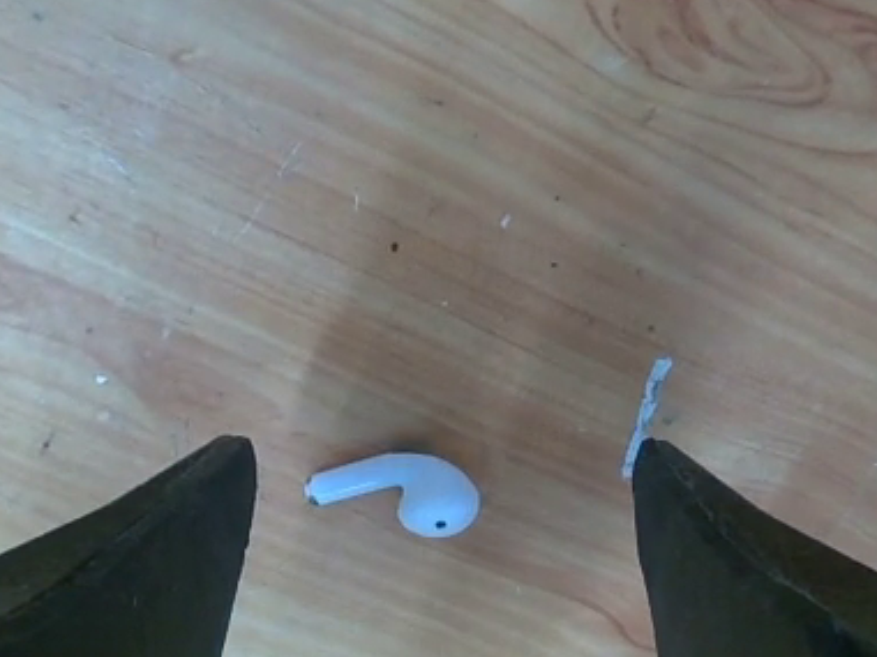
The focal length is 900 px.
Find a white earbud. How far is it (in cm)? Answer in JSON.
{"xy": [437, 496], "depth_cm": 17.2}
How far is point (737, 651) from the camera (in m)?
0.09
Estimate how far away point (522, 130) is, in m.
0.16
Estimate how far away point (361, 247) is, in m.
0.16
